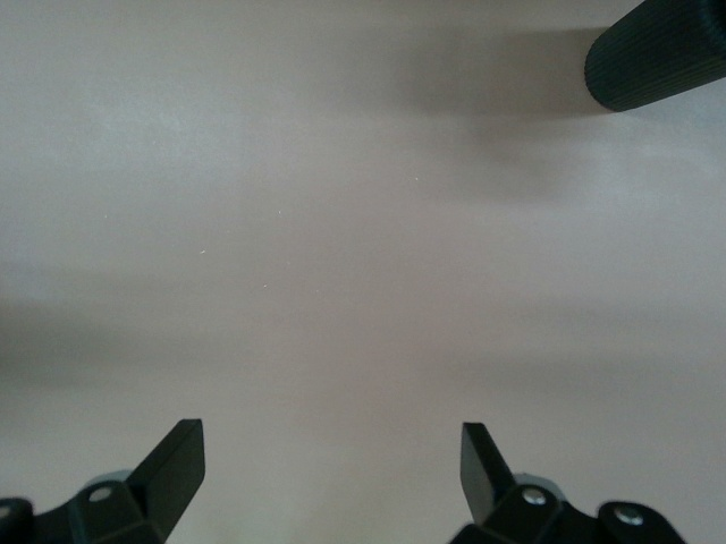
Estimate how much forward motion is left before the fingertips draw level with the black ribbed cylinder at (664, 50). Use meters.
About 0.22 meters.
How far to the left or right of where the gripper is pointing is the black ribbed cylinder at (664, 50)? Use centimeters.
26 centimeters right.
